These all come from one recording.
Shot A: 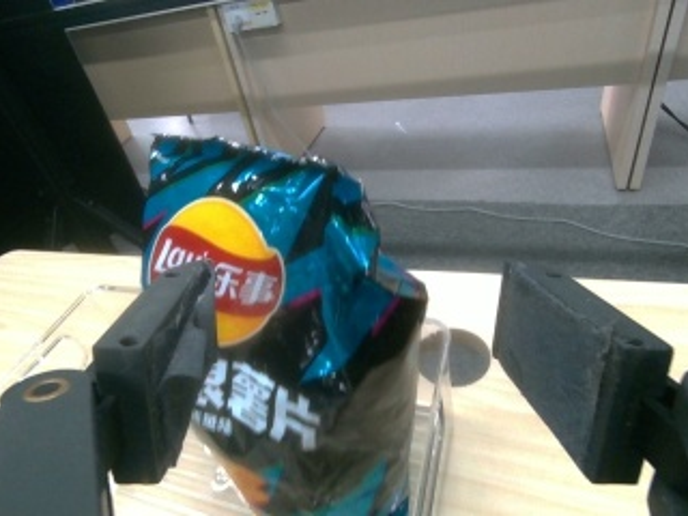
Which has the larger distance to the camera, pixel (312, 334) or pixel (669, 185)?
pixel (669, 185)
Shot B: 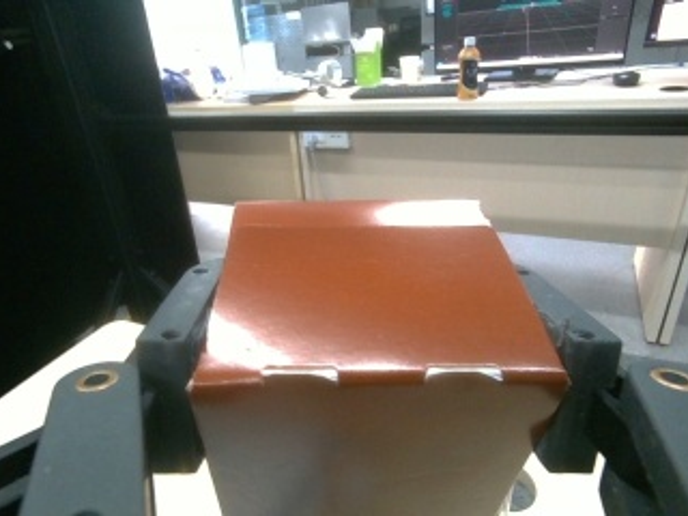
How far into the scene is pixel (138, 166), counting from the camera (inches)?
52.1 inches
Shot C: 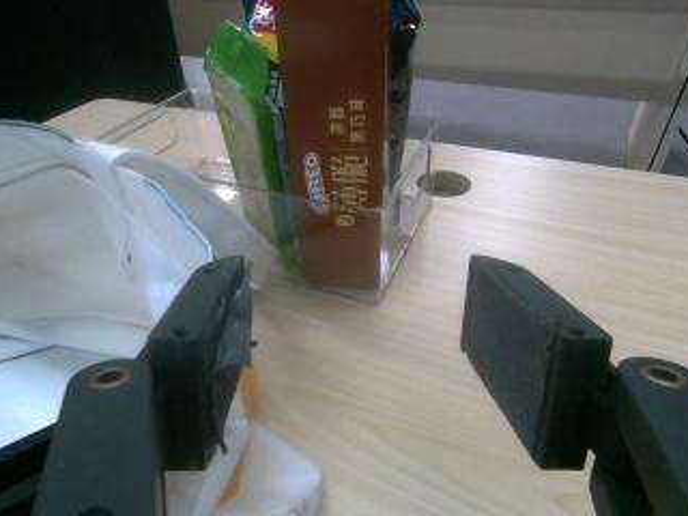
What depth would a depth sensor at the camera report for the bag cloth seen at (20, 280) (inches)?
12.0 inches
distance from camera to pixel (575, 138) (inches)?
73.5 inches
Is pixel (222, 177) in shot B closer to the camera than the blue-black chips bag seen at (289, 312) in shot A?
nope
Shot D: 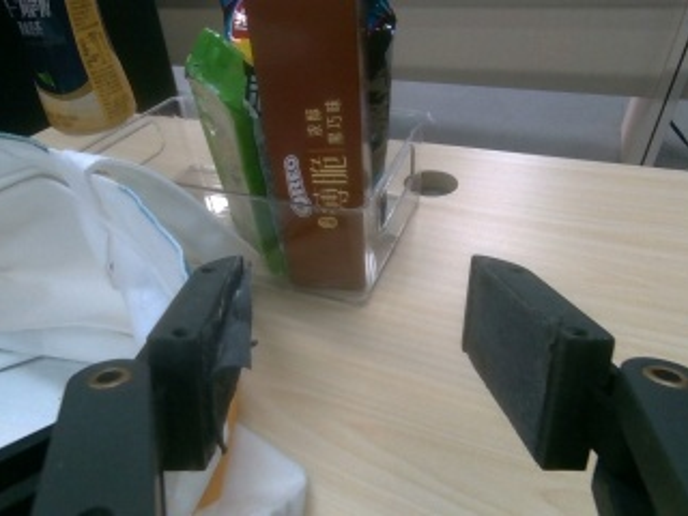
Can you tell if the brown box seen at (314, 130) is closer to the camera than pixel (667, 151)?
yep
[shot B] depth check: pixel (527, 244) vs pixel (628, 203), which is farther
pixel (527, 244)
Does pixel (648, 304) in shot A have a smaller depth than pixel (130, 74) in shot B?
yep
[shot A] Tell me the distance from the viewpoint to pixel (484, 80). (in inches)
51.2 inches
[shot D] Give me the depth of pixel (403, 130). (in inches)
15.0 inches
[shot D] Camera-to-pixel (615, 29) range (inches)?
50.0 inches
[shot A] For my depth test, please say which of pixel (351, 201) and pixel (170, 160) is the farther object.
pixel (170, 160)
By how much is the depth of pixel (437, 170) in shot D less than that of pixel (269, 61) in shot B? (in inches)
115.7 inches
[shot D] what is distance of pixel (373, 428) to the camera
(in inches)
9.7 inches
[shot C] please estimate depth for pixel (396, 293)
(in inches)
13.0 inches
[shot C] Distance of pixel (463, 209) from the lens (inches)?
16.1 inches
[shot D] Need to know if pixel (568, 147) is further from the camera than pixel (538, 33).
yep
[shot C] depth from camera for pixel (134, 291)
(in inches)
11.5 inches
